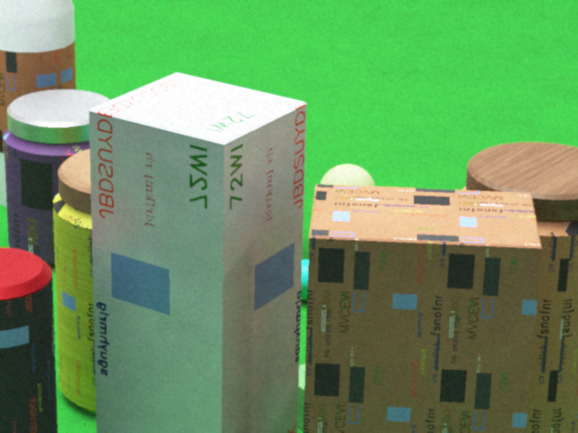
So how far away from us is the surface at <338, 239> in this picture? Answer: about 718mm
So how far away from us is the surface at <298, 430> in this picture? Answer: about 915mm
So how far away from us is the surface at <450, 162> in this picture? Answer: about 1292mm
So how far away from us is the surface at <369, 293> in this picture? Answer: about 727mm
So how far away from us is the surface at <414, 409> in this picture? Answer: about 748mm
